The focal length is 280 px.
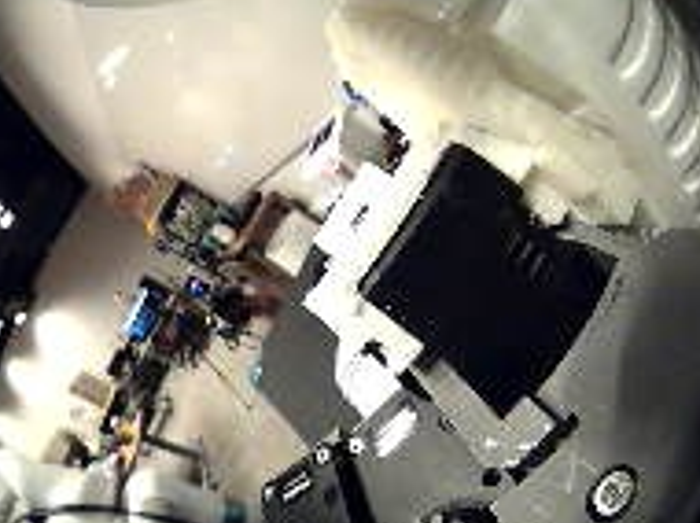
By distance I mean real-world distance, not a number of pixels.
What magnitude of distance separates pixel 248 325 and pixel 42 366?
4.85m

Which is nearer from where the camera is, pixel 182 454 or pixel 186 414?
pixel 182 454

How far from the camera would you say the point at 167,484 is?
30.4 centimetres

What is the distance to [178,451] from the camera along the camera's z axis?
1.90 m

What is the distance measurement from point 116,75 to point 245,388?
266.5 cm

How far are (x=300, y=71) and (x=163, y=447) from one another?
114.87 inches

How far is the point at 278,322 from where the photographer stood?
0.81 metres

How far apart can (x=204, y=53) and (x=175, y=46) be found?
0.504 ft

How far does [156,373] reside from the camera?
389.9 centimetres

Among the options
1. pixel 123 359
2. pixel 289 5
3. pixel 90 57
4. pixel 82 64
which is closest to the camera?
pixel 289 5

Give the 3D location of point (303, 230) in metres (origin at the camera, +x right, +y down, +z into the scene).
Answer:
(-0.221, -0.155, 1.367)

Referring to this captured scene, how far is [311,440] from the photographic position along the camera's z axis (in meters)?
0.46

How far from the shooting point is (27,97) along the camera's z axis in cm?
144.5

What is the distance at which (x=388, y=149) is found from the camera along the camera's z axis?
0.64 meters

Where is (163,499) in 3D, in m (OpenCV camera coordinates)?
(-0.235, 0.361, 0.265)

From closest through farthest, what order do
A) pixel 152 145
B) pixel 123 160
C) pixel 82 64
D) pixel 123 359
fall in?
pixel 82 64 → pixel 152 145 → pixel 123 160 → pixel 123 359

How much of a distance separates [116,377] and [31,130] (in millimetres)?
4704

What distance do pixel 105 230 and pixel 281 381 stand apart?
630.8 cm

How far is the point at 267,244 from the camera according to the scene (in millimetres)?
1529

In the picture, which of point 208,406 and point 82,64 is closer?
point 82,64

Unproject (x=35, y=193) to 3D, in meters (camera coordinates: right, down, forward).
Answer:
(-5.205, -1.196, 2.624)

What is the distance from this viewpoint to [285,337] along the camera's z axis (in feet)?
2.41

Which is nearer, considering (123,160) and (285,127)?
(285,127)
